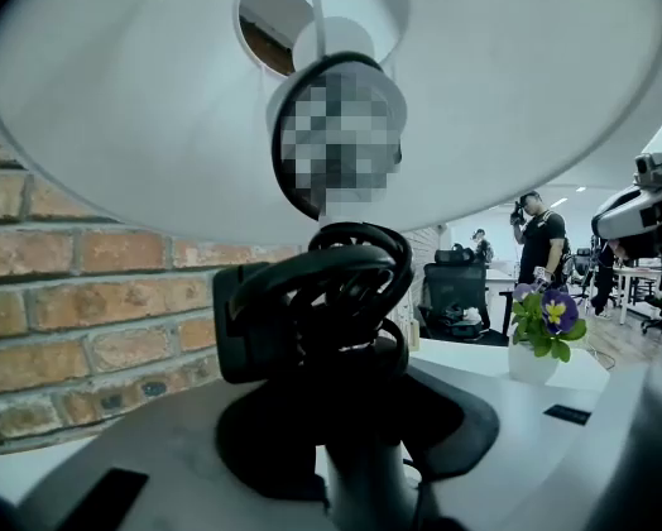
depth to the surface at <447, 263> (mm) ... 1483
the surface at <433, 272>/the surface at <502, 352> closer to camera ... surface at <502, 352>
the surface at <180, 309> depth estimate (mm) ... 224
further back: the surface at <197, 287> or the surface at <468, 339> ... surface at <468, 339>
